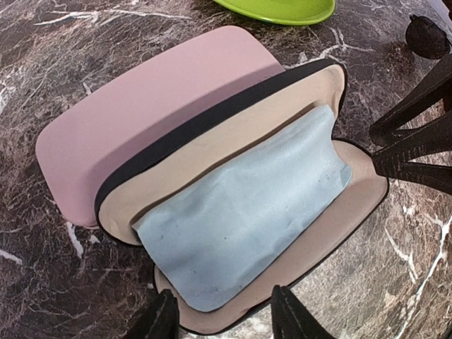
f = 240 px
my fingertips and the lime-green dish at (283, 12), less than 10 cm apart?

no

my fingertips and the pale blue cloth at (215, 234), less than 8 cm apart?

yes

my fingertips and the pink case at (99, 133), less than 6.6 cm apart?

no

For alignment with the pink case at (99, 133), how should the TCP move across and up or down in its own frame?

6.9 cm left, 5.6 cm up

